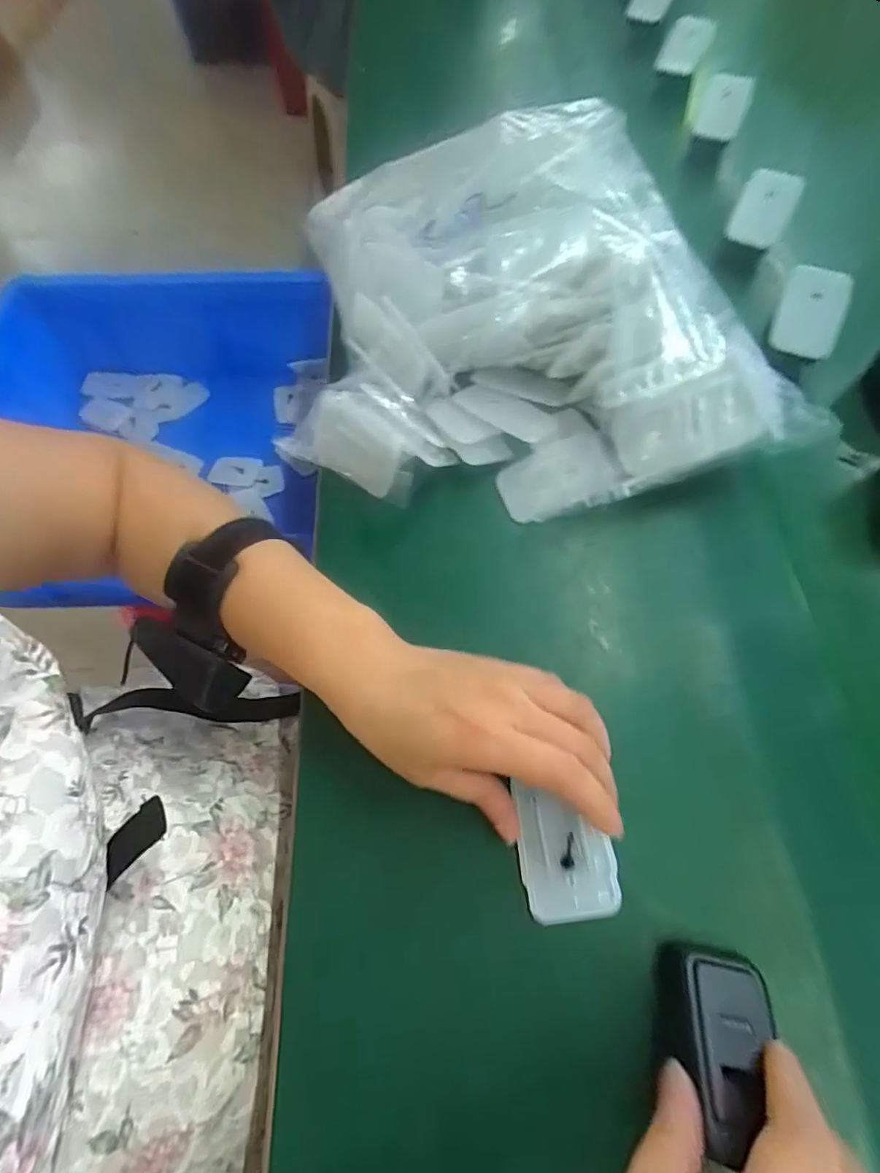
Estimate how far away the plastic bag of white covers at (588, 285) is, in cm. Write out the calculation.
Opposite edges: (300, 424), (828, 424)
Actual span ≈ 33.9 cm
Span in the image = 828 - 300 = 528 px
Focal length ≈ 510 px
Depth = focal length * actual span / span in the image = 510 * 33.9 / 528 = 32.7 cm
